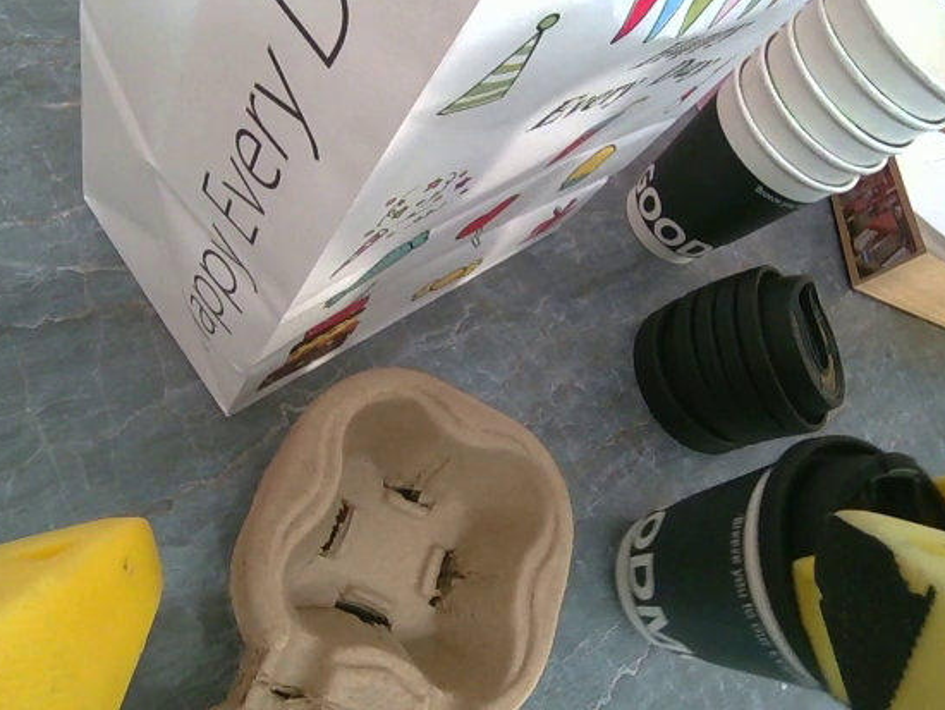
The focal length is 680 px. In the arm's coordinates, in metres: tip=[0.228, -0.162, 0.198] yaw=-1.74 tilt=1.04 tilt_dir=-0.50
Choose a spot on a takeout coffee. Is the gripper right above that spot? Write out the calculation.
Takeout coffee: pixel (707, 583)
Spot straight below the gripper: (278, 608)
Gap right in the picture ≈ 0.149 m
Gap up in the picture ≈ 0.011 m
Picture right, in the arm's axes = (cos(yaw), sin(yaw)) = (cos(-1.74), sin(-1.74)) = (-0.168, -0.986)
Picture up, in the arm's axes = (-sin(yaw), cos(yaw)) = (0.986, -0.168)
Move = gap right × picture right + gap up × picture up = 0.149 × (-0.168, -0.986) + 0.011 × (0.986, -0.168) = (-0.014, -0.149) m
New position = tip + move = (0.228, -0.162) + (-0.014, -0.149) = (0.214, -0.311) m
Length of the move = √((-0.014)² + (-0.149)²) = 0.150 m
Lined up (within 0.02 m)? 0.150 ≥ 0.02, so no
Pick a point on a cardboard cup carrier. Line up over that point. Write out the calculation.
Cardboard cup carrier: pixel (406, 547)
Spot straight below the gripper: (278, 608)
Gap right in the picture ≈ 0.054 m
Gap up in the picture ≈ 0.026 m
Picture right, in the arm's axes = (cos(yaw), sin(yaw)) = (cos(-1.74), sin(-1.74)) = (-0.168, -0.986)
Picture up, in the arm's axes = (-sin(yaw), cos(yaw)) = (0.986, -0.168)
Move = gap right × picture right + gap up × picture up = 0.054 × (-0.168, -0.986) + 0.026 × (0.986, -0.168) = (0.017, -0.058) m
New position = tip + move = (0.228, -0.162) + (0.017, -0.058) = (0.245, -0.220) m
Length of the move = √(0.017² + (-0.058)²) = 0.060 m
Lined up already (within 0.02 m)? 0.060 ≥ 0.02, so no
